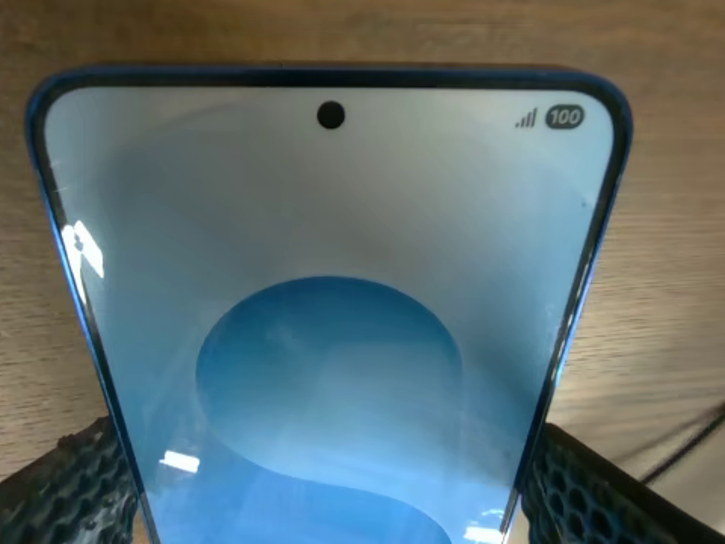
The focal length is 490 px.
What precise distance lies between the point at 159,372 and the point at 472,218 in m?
0.05

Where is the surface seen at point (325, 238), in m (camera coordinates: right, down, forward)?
(-0.005, -0.005, 0.066)

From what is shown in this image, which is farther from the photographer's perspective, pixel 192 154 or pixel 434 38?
pixel 434 38

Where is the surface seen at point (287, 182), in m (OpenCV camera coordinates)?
(-0.009, -0.011, 0.061)

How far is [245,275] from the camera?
0.223 feet

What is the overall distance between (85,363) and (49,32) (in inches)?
3.46

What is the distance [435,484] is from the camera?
0.09 m

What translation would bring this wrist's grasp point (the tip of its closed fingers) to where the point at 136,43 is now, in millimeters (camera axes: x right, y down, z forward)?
(-45, -85, 12)

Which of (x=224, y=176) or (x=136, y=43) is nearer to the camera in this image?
(x=224, y=176)

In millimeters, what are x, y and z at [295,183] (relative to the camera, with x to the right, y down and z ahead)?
(-8, -11, 61)

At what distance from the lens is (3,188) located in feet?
0.37

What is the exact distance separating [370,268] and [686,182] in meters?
0.15

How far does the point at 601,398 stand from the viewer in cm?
21.3

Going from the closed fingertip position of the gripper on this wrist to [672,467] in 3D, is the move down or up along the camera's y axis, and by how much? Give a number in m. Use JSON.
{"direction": "down", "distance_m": 0.067}

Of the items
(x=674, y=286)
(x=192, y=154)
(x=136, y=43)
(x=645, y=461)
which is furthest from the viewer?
(x=645, y=461)

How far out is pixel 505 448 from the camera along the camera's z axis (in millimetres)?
87

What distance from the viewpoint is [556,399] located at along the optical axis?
20.5 centimetres

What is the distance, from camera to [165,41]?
109mm

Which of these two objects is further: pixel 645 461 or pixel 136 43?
pixel 645 461

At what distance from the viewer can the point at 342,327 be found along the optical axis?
0.07 m

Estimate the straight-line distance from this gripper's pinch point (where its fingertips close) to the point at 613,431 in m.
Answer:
0.18

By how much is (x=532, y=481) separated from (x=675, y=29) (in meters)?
0.13

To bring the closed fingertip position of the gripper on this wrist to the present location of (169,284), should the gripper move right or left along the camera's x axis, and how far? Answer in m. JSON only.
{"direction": "left", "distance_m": 0.022}

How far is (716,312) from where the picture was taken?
207mm

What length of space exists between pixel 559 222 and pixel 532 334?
0.062 ft

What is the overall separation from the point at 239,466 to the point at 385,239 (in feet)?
0.16

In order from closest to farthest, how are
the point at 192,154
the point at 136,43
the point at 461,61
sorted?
1. the point at 192,154
2. the point at 136,43
3. the point at 461,61
